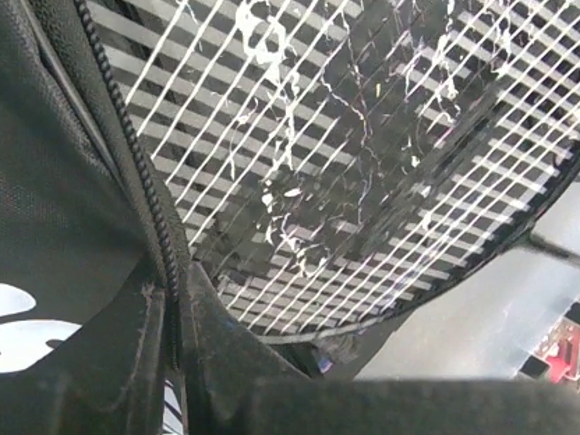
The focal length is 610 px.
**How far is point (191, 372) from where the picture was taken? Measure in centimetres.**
It's roughly 8.1cm from the lens.

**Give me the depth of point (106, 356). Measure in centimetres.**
Maybe 8.3cm.

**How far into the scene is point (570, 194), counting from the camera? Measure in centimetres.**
72.6cm.

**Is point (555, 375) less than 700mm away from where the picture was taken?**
no

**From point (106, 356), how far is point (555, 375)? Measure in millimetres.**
Close to 1012mm.

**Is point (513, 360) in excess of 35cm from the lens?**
yes

